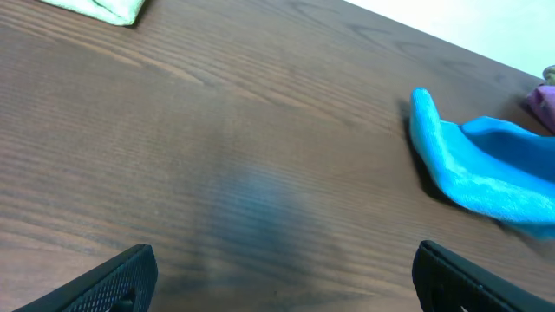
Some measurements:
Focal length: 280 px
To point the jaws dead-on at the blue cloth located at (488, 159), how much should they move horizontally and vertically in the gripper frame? 27.1 cm to the right, then 9.1 cm down
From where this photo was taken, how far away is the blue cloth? 36.1 cm
